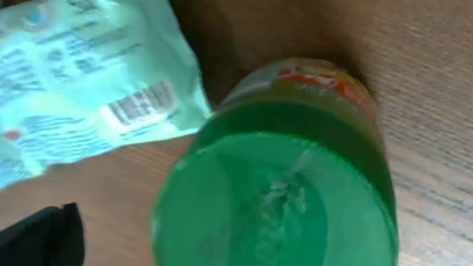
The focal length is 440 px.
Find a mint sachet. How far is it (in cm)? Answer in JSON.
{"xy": [59, 91], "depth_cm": 16.8}
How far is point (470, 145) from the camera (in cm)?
18.6
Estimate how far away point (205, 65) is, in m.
0.194
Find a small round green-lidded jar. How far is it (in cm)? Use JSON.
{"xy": [267, 188], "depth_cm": 11.1}
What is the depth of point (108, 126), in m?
0.177
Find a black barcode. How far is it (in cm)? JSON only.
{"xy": [142, 108], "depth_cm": 17.5}
